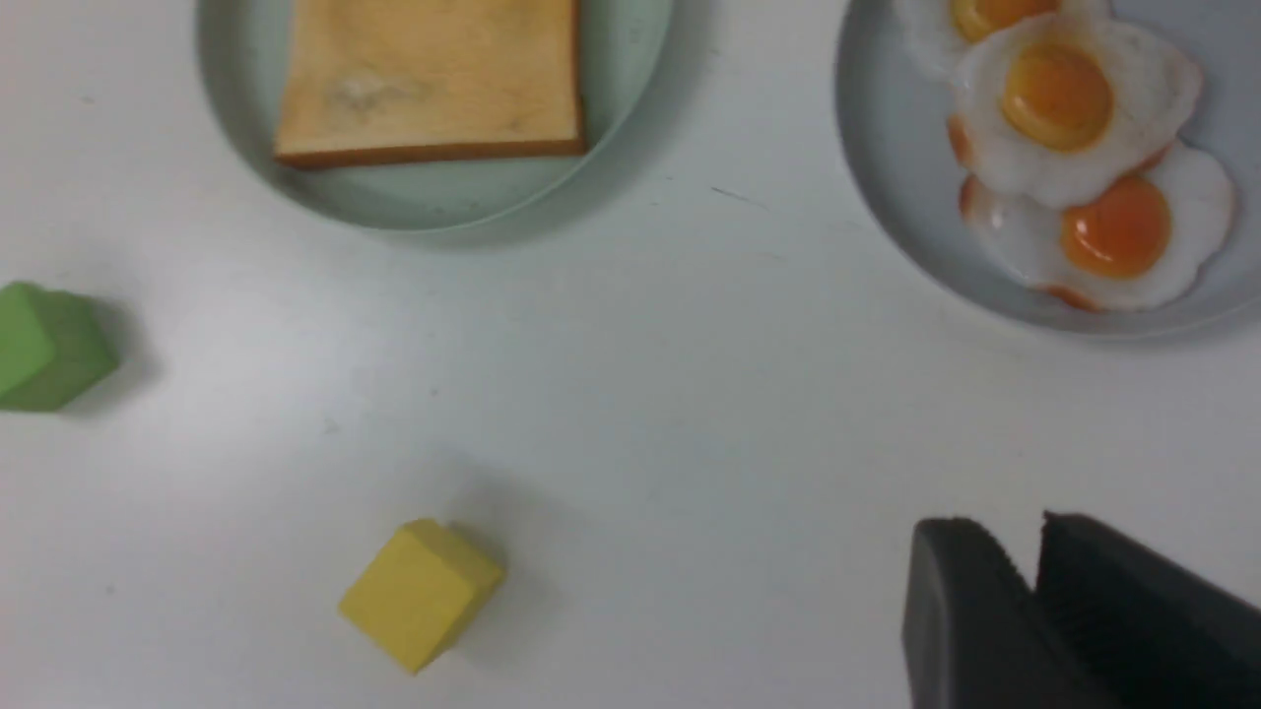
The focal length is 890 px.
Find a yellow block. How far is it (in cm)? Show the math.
Pixel: (421, 594)
Opposite edges: (377, 643), (466, 536)
Size in pixels = sqrt((466 - 377)**2 + (643 - 536)**2) = 139 px
True size ~ 4.7 cm
Distance = focal length * true size / size in pixels = 890 * 4.7 / 139 = 30.1 cm
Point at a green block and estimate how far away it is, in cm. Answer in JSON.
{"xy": [53, 345], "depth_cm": 32.5}
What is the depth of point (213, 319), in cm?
35.7
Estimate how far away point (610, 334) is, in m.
0.34
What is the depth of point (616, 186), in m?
0.35
